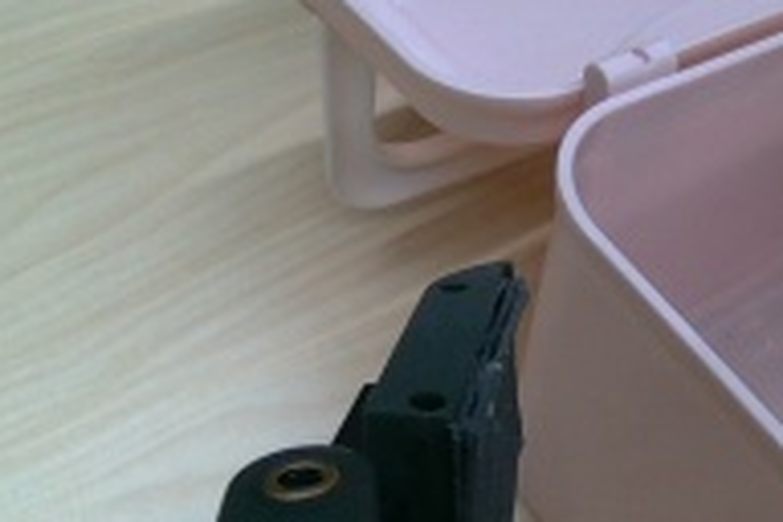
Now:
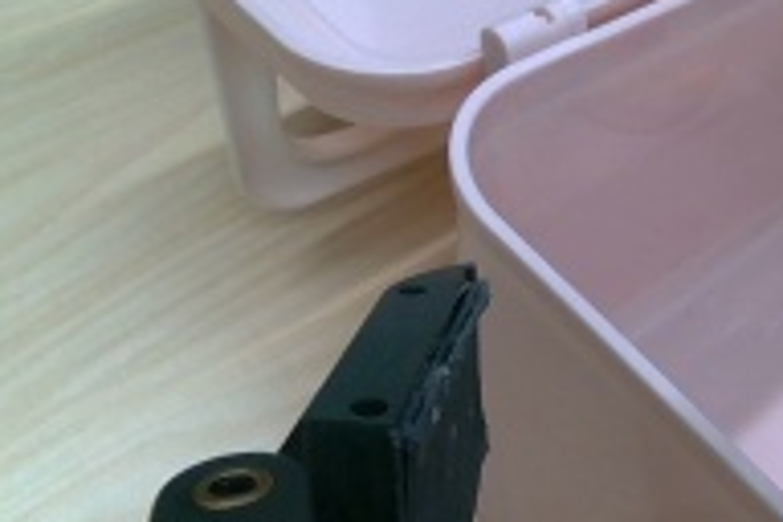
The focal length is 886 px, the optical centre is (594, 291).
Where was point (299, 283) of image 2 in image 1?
[373, 277]
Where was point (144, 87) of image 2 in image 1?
[238, 85]
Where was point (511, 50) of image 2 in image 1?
[612, 85]
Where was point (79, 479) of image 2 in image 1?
[167, 440]
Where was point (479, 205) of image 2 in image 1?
[583, 219]
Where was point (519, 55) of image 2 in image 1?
[619, 89]
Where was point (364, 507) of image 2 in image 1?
on the gripper
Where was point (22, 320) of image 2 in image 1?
[120, 290]
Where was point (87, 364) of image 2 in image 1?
[178, 336]
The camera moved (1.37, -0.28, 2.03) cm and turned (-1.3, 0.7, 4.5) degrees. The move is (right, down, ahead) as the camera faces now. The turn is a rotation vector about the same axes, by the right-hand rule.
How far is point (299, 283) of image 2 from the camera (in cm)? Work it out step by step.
In image 1: (373, 277)
Lens distortion: small
With the camera's turn undone = (373, 277) rotated by (1.3, -0.7, -4.5) degrees = (360, 275)
Shift in x = 360 - 299 = 61 px
Pixels from centre = 360 - 594 = -234 px
Depth = (focal length * move right - pixels from centre * move ahead) / shift = (886 * 1.37 - (-234) * 2.03) / 61 = (1213.82 - (-475.02)) / 61 = 1688.84 / 61 = 27.7 cm
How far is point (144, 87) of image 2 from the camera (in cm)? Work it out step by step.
In image 1: (238, 85)
Lens distortion: small
With the camera's turn undone = (238, 85) rotated by (1.3, -0.7, -4.5) degrees = (207, 92)
Shift in x = 207 - 144 = 63 px
Pixels from centre = 207 - 594 = -387 px
Depth = (focal length * move right - pixels from centre * move ahead) / shift = (886 * 1.37 - (-387) * 2.03) / 63 = (1213.82 - (-785.61)) / 63 = 1999.43 / 63 = 31.7 cm
